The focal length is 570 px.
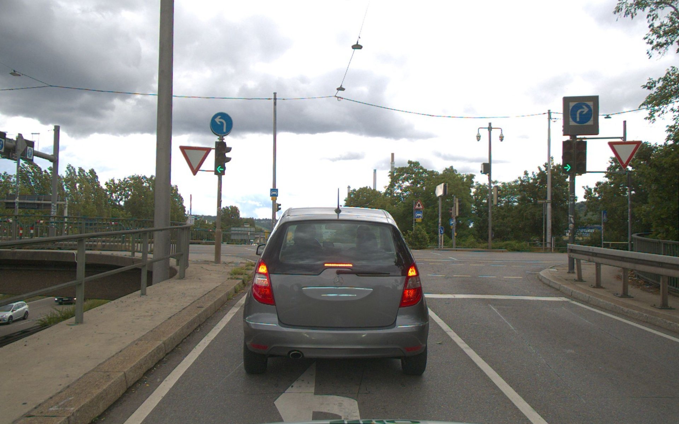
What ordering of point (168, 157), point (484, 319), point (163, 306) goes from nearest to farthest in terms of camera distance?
point (163, 306) < point (484, 319) < point (168, 157)

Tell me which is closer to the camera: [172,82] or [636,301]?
[636,301]

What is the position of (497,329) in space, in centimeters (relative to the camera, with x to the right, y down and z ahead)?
(209, 159, 784)

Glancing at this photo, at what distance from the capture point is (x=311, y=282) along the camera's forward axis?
5.05 m

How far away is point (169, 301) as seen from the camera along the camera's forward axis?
8.49 meters

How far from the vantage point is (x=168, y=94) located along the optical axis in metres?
11.6

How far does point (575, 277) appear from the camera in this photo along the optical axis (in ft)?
45.9

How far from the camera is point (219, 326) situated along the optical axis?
24.8 feet

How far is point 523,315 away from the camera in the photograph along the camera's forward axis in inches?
349

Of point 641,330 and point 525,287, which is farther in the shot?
point 525,287

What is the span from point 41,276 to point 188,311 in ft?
41.1

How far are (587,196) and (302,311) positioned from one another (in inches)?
2072

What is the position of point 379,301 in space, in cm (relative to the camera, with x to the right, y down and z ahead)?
(31, 78, 506)

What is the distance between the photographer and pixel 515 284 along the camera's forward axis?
13612 millimetres

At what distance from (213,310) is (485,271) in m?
10.5

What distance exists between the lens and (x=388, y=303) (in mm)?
5090

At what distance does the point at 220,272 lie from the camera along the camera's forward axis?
1285 cm

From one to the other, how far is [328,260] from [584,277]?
10.6 metres

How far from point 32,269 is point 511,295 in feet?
47.0

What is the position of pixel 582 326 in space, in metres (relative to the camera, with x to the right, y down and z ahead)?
(3.39, 1.61, 8.15)

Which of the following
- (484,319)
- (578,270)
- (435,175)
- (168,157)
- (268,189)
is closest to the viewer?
(484,319)

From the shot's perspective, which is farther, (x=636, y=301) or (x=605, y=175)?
(x=605, y=175)

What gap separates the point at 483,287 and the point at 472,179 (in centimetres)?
4770
